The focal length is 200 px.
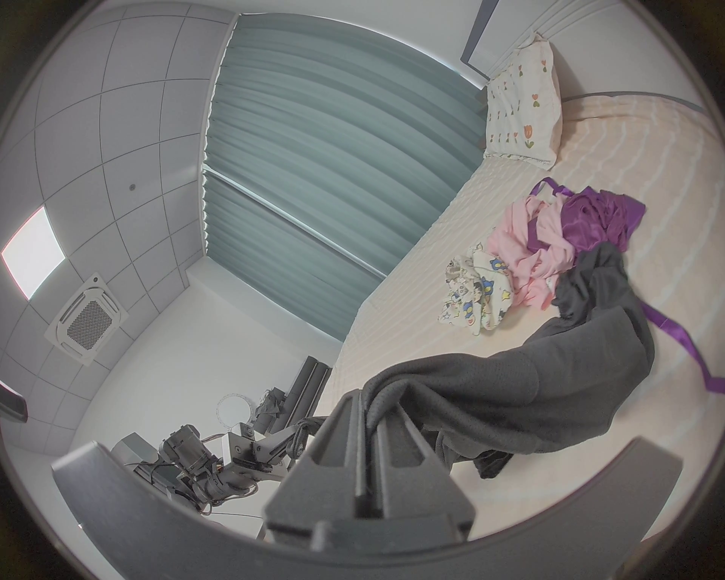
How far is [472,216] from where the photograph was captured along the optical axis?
752 mm

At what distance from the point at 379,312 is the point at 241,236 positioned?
86.11 inches

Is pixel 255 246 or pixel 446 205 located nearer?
pixel 446 205

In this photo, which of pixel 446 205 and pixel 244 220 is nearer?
pixel 446 205

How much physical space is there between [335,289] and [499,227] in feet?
7.040

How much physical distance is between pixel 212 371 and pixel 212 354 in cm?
24.9

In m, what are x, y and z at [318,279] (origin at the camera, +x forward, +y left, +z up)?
(2.398, 0.534, 0.136)

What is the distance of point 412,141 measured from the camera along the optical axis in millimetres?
1209

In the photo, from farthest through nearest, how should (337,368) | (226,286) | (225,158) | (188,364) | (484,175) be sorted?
1. (226,286)
2. (188,364)
3. (225,158)
4. (337,368)
5. (484,175)

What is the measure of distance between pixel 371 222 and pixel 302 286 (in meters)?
1.341

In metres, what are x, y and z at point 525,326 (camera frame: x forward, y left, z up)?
(0.301, -0.309, -0.068)

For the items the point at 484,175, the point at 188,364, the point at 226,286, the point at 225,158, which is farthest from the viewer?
the point at 226,286

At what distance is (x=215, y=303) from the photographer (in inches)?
106.15

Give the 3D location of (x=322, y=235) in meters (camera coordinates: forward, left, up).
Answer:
(1.961, 0.409, 0.561)

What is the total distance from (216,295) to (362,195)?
2615mm

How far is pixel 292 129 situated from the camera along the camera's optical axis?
1331 millimetres

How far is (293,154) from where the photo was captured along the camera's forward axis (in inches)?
58.31

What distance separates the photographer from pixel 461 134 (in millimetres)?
1076

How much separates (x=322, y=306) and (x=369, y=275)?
965 mm

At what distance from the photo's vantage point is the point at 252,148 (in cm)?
150.2

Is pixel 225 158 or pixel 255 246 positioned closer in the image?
pixel 225 158

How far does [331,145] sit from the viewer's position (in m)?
1.368

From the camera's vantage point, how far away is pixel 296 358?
286.0 cm
